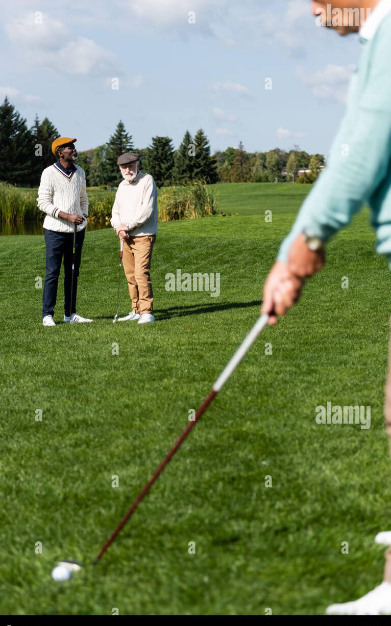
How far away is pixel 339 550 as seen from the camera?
117 inches

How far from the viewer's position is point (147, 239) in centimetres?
985

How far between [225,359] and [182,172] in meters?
69.5

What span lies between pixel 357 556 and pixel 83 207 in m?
7.73

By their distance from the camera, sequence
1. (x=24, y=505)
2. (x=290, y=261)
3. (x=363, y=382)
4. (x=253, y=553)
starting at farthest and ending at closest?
(x=363, y=382) → (x=24, y=505) → (x=253, y=553) → (x=290, y=261)

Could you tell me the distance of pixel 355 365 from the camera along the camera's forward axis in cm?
657

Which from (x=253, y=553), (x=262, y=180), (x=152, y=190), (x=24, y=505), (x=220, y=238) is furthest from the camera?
(x=262, y=180)

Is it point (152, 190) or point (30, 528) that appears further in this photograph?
point (152, 190)

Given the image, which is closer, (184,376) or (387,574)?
(387,574)

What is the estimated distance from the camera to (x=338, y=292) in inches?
476

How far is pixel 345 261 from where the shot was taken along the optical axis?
15818 mm

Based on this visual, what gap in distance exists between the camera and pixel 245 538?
3110 mm

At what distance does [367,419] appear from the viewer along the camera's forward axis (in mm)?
4867

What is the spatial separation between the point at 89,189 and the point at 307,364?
5250 centimetres

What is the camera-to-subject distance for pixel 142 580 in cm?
283

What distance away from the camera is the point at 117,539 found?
10.4 feet

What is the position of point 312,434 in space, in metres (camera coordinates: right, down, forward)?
(0.71, 0.74, 4.53)

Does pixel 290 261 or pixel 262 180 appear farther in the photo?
pixel 262 180

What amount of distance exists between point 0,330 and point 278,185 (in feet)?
159

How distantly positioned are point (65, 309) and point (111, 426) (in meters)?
5.33

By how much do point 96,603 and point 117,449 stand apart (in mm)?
1701

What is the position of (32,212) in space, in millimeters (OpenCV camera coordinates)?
(-7806, -4802, 35427)

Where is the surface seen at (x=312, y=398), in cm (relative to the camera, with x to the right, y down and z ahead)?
(86, 62, 543)
